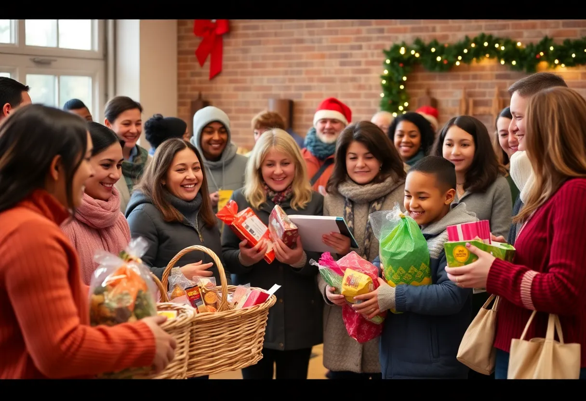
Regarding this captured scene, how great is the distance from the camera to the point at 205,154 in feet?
13.3

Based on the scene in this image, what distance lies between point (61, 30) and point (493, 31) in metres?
4.17

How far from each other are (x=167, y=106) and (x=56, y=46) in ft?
4.77

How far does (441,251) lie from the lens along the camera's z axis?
228 centimetres

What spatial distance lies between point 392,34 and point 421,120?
2849 millimetres

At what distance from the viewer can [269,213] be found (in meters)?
3.05

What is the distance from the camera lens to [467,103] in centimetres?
637

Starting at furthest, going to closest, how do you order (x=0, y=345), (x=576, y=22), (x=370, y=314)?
(x=576, y=22)
(x=370, y=314)
(x=0, y=345)

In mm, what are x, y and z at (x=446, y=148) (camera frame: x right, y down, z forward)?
(745, -254, 3109)

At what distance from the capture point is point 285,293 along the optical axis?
9.89 ft

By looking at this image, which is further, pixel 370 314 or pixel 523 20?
pixel 523 20

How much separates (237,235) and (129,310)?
1.35 metres

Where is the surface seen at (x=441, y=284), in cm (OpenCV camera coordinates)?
(52, 29, 224)

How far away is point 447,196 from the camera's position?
2.39 metres

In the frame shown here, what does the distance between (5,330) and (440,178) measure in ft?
5.10

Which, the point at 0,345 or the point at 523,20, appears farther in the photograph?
the point at 523,20

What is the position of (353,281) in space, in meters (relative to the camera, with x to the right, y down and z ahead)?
(0.22, 0.29, 2.31)

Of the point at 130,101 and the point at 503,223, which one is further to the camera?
the point at 130,101

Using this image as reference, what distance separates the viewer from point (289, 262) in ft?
9.39

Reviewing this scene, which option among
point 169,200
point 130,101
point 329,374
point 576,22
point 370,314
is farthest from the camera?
point 576,22

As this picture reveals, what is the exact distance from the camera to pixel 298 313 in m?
3.02

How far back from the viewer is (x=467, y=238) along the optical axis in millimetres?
1915

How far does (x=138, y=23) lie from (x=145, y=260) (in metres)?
4.51
